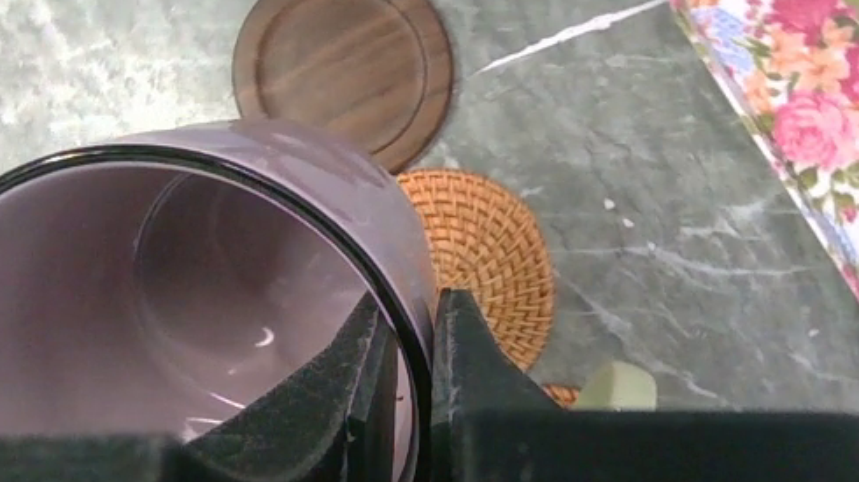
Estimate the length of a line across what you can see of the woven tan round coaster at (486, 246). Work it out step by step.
Real size ~ 8.4 cm
Edge pixels: (456, 171), (531, 364)
Size in pixels = sqrt((531 - 456)**2 + (364 - 171)**2) = 207 px
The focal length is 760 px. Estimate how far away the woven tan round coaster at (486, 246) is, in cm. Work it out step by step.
Depth = focal length * real size / size in pixels = 760 * 8.4 / 207 = 30.8 cm
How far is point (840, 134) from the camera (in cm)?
29.8
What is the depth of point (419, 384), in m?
0.122
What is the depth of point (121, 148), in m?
0.116
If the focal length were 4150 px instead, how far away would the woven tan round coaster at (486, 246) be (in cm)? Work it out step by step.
Depth = focal length * real size / size in pixels = 4150 * 8.4 / 207 = 168.4 cm
